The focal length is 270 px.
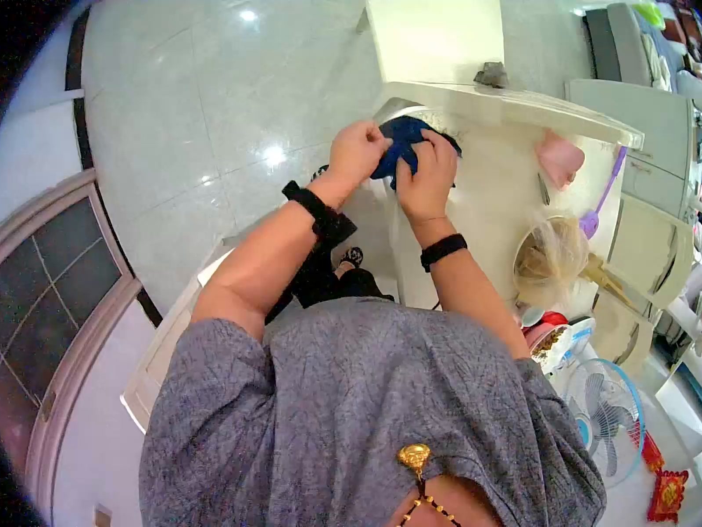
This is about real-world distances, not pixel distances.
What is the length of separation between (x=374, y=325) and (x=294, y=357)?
0.080 metres

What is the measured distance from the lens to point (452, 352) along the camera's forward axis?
225 millimetres

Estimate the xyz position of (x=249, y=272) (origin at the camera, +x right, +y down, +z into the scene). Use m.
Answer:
(-0.112, 0.008, 0.283)

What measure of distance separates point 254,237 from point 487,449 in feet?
1.015

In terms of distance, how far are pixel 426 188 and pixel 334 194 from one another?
13.4cm

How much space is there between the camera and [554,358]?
617mm

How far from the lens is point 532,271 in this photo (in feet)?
1.474

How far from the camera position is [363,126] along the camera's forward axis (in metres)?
0.359

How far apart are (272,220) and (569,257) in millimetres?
520

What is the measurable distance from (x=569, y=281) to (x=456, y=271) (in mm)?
310

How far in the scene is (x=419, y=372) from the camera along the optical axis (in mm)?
208

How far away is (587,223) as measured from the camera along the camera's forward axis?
467 mm

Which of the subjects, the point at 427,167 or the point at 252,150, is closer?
the point at 427,167

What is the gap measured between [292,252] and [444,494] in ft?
0.932

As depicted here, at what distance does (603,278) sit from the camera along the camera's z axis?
0.444m

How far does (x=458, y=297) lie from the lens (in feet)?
1.108

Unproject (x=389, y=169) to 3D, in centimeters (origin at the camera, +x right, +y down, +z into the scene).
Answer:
(5.6, -14.6, 39.5)

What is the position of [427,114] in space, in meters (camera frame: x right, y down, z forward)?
(0.116, -0.244, 0.376)

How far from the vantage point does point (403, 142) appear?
1.243 ft
